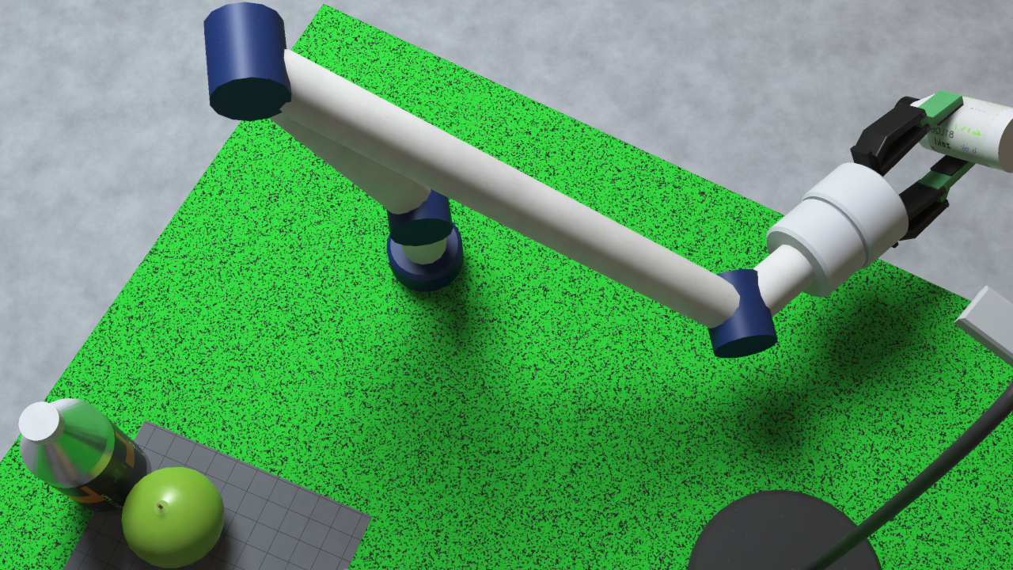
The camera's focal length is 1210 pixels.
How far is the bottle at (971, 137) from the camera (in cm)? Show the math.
Real size ≈ 5.2 cm
Opposite edges: (965, 160), (982, 100)
Size in pixels = √((982 − 965)² + (160 − 100)²) = 62 px
Distance = focal length × real size / size in pixels = 1210 × 5.2 / 62 = 101.5 cm
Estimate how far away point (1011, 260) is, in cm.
205.6
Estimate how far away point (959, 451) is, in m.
0.673
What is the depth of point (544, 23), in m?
2.241
